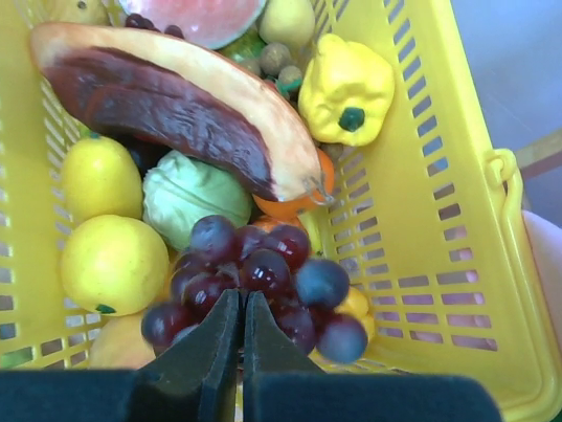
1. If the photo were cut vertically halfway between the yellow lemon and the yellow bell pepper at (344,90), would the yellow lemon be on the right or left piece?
left
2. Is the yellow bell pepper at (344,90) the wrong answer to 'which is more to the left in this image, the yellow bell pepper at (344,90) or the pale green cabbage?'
yes
